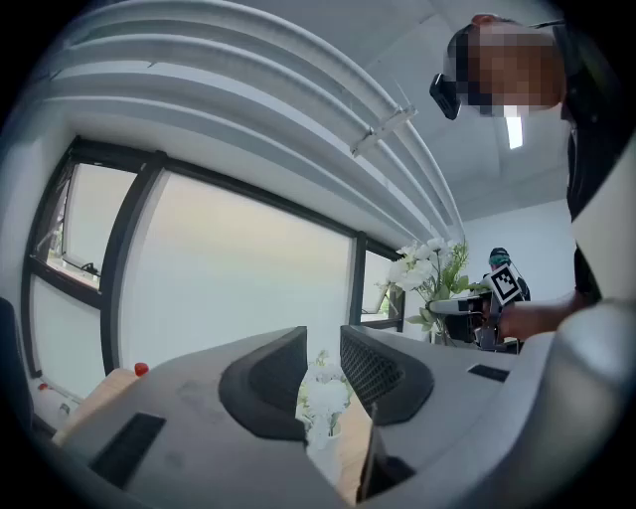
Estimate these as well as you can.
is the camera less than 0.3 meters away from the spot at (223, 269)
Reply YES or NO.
NO
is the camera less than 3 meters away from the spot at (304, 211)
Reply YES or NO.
YES
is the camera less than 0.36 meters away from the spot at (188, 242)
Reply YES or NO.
NO
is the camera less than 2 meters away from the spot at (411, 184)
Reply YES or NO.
YES
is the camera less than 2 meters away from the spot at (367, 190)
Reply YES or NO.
YES
